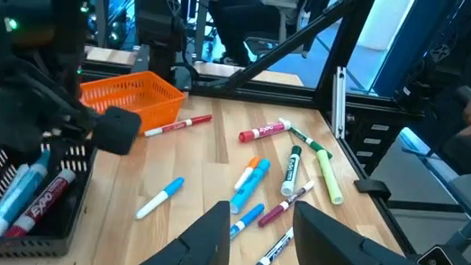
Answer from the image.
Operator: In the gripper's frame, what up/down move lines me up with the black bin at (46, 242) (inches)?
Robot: The gripper should go 4 in down.
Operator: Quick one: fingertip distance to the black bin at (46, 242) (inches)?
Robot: I estimate 10 in.
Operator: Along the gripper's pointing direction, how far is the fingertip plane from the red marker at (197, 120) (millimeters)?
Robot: Still 435 mm.
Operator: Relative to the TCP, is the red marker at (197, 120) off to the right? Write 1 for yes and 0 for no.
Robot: 0
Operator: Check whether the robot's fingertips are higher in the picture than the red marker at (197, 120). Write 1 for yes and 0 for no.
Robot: 0.
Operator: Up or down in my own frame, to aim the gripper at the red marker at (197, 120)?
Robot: Shift down.
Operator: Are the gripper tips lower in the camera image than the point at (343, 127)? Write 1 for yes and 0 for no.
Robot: 1.
